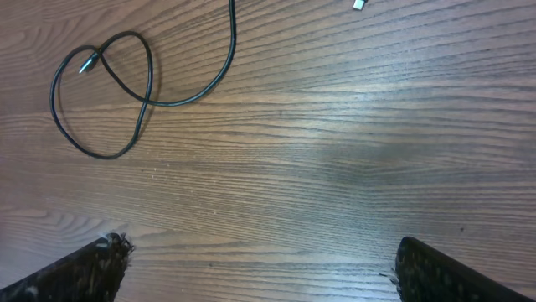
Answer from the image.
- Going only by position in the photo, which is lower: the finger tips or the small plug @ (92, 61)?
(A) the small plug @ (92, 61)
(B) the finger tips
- B
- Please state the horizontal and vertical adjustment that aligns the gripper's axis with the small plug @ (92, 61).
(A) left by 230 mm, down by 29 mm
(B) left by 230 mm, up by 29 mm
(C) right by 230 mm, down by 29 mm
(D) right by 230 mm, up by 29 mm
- B
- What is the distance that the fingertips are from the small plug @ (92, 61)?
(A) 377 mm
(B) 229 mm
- A
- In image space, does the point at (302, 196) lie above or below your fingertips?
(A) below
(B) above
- B
